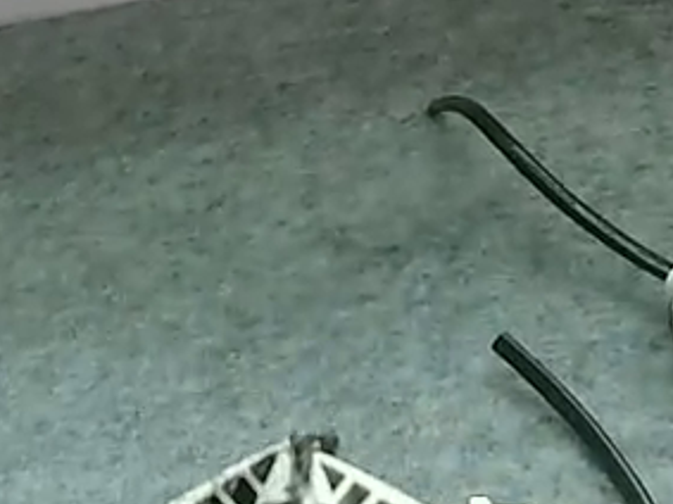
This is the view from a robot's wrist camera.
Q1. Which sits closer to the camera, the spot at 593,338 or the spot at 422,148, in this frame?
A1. the spot at 593,338

